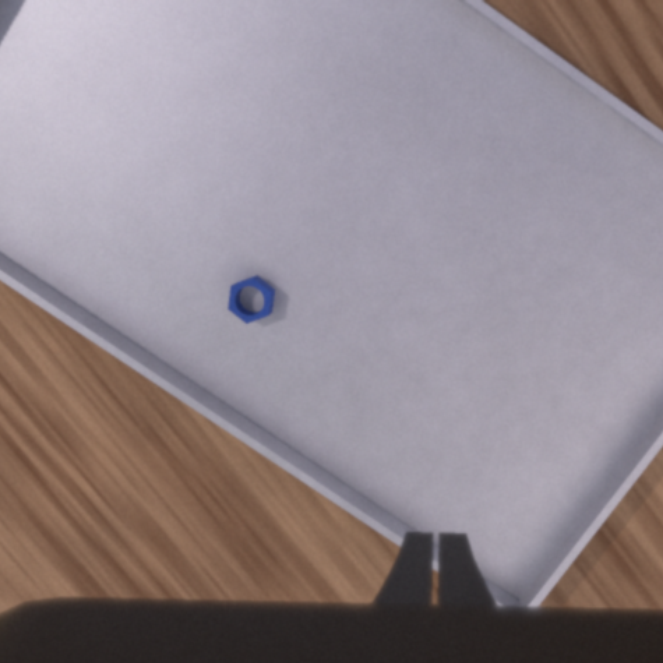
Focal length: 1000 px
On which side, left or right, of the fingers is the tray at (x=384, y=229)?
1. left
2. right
1
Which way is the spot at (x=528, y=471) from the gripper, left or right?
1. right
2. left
1
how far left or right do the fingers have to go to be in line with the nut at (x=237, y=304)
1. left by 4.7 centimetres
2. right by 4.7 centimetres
1
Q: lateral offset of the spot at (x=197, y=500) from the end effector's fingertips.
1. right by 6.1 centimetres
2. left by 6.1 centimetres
2
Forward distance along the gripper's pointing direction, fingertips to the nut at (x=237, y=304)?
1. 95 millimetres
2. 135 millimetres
1
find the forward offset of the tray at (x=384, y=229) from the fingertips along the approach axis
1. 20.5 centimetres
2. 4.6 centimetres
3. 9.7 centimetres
3
